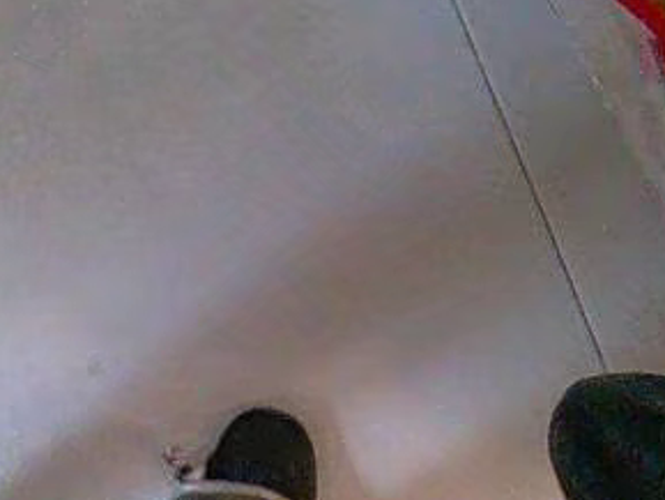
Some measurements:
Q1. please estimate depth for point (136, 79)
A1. Looks like 635 millimetres.

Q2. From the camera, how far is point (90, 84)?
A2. I'd estimate 635 millimetres.

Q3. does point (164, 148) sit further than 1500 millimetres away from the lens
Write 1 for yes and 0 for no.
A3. 0

